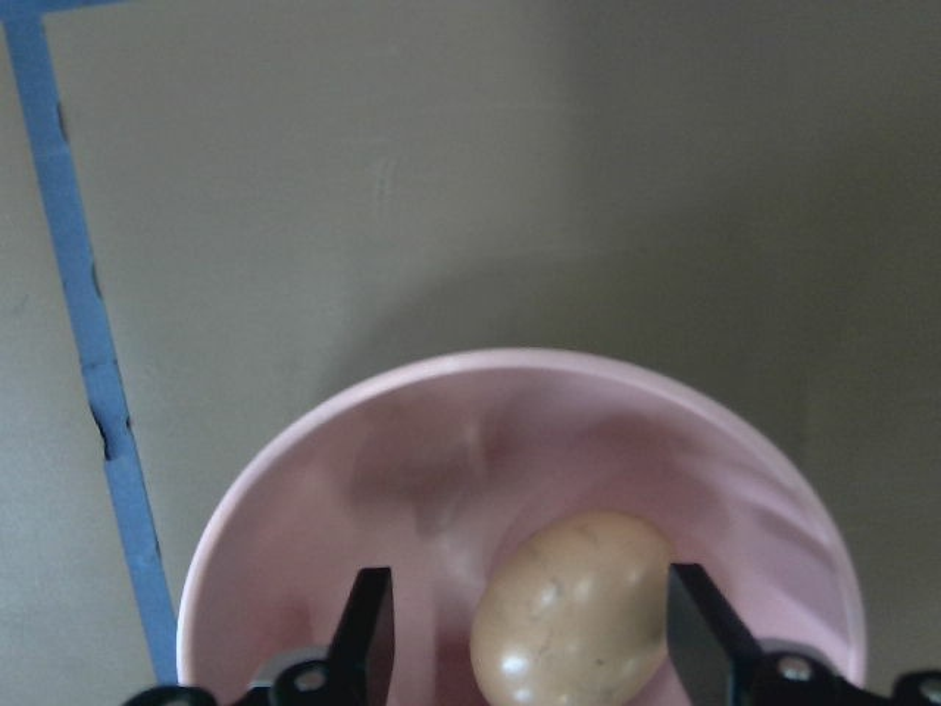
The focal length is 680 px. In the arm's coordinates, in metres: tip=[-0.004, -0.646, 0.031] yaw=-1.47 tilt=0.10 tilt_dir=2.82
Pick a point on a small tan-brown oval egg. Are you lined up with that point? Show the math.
Small tan-brown oval egg: at (566, 633)
Going straight down, the gripper lands at: (527, 599)
Gap right in the picture ≈ 0.009 m
Gap up in the picture ≈ -0.003 m
Picture right, in the arm's axes = (cos(yaw), sin(yaw)) = (cos(-1.47), sin(-1.47)) = (0.101, -0.995)
Picture up, in the arm's axes = (-sin(yaw), cos(yaw)) = (0.995, 0.101)
Move = gap right × picture right + gap up × picture up = 0.009 × (0.101, -0.995) + (-0.003) × (0.995, 0.101) = (-0.002, -0.009) m
Goal = tip + move = (-0.004, -0.646) + (-0.002, -0.009) = (-0.006, -0.655) m
Distance to move = √((-0.002)² + (-0.009)²) = 0.009 m
Lined up (within 0.02 m)? 0.009 < 0.02, so yes
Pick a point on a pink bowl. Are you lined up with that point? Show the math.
Pink bowl: at (422, 471)
Going straight down, the gripper lands at: (527, 599)
Gap right in the picture ≈ -0.025 m
Gap up in the picture ≈ 0.028 m
Picture right, in the arm's axes = (cos(yaw), sin(yaw)) = (cos(-1.47), sin(-1.47)) = (0.101, -0.995)
Picture up, in the arm's axes = (-sin(yaw), cos(yaw)) = (0.995, 0.101)
Move = gap right × picture right + gap up × picture up = -0.025 × (0.101, -0.995) + 0.028 × (0.995, 0.101) = (0.025, 0.028) m
Goal = tip + move = (-0.004, -0.646) + (0.025, 0.028) = (0.021, -0.618) m
Distance to move = √(0.025² + 0.028²) = 0.038 m
Lined up (within 0.02 m)? 0.038 ≥ 0.02, so no
